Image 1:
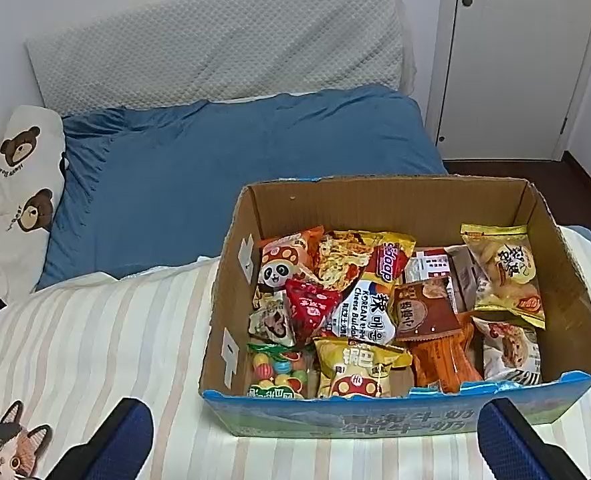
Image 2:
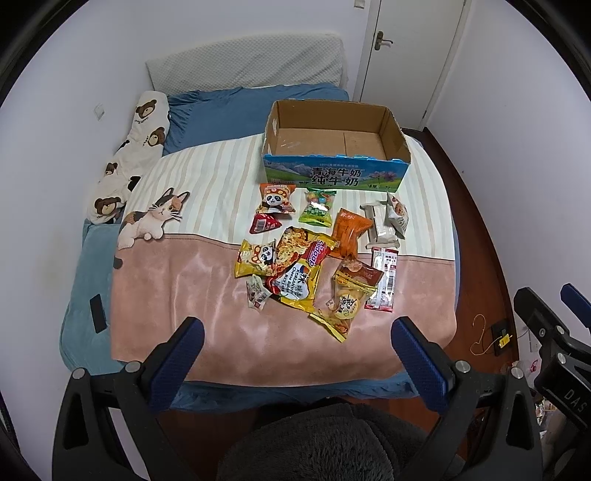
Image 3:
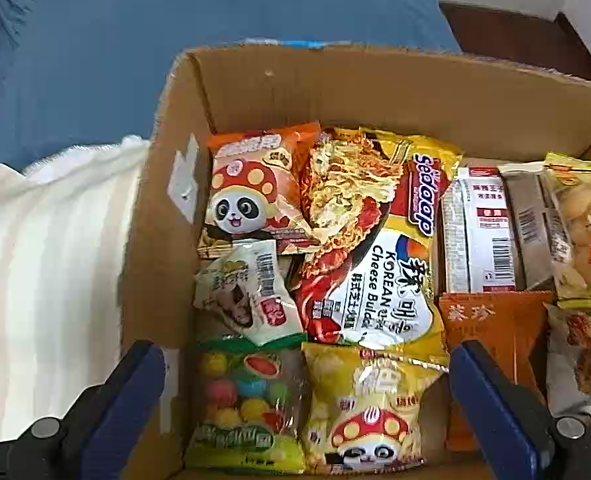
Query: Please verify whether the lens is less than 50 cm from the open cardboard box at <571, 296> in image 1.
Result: Yes
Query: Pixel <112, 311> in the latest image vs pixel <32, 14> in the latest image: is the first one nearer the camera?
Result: Yes
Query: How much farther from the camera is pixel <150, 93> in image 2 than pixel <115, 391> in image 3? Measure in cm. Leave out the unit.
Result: 98.2
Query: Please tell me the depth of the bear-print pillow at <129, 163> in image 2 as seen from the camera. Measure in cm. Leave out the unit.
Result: 93.7
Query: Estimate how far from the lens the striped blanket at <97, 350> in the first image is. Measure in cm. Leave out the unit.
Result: 41.1
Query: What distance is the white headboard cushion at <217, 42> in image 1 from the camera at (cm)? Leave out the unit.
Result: 141.2
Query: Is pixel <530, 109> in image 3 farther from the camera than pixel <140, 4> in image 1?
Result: No
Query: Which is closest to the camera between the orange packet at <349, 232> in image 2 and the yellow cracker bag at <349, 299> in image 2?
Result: yellow cracker bag
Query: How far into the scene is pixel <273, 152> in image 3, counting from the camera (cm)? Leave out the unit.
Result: 24.4
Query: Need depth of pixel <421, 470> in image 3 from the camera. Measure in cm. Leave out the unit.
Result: 22.3
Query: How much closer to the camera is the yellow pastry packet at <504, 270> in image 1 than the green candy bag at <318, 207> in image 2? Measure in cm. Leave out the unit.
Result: 13.4
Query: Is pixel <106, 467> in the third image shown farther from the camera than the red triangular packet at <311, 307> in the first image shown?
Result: No
